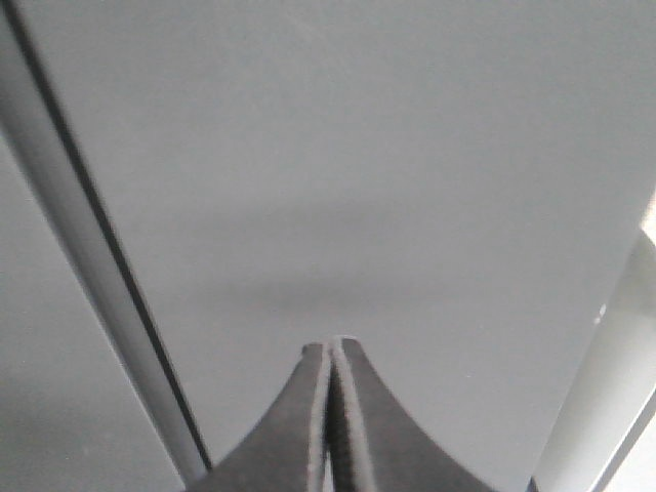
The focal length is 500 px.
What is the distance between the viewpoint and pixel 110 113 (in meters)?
0.168

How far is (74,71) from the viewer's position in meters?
0.157

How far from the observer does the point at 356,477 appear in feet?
0.216

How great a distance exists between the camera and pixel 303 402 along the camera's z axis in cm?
8.5

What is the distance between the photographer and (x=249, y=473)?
6.6 centimetres

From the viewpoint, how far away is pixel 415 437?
76mm

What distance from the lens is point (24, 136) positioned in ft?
0.568

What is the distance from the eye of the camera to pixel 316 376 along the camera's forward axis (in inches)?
3.70
